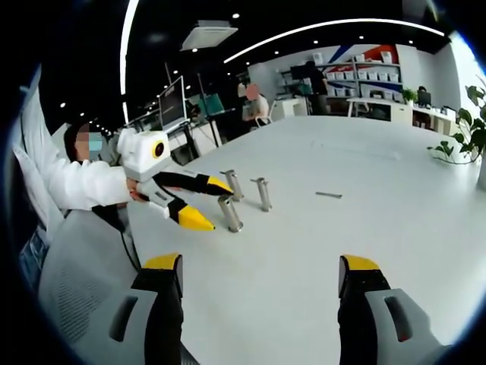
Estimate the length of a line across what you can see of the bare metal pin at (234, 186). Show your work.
True span: about 6.6 cm
Opposite edges: (227, 171), (240, 200)
Apparent span = sqrt((240 - 227)^2 + (200 - 171)^2) = 32 px
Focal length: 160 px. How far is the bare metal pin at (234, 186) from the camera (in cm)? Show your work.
Distance = focal length * true span / apparent span = 160 * 6.6 / 32 = 33.0 cm
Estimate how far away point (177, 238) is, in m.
0.274
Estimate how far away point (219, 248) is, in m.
0.237
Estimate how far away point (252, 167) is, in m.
0.465
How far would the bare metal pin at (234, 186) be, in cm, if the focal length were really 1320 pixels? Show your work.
Distance = focal length * true span / apparent span = 1320 * 6.6 / 32 = 272.2 cm
